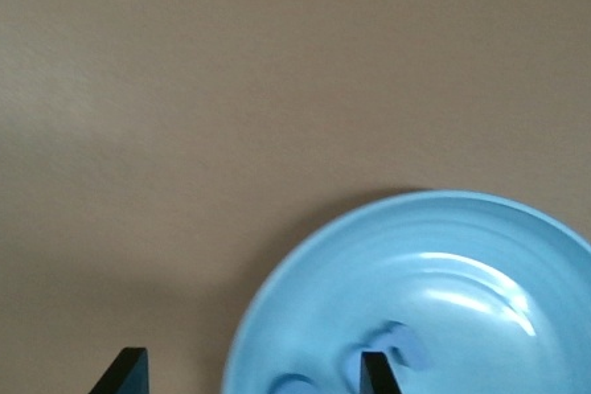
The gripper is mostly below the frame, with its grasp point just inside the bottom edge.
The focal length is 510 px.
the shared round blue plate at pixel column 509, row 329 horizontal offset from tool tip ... 117 mm to the right
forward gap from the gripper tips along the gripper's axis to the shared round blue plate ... 79 mm
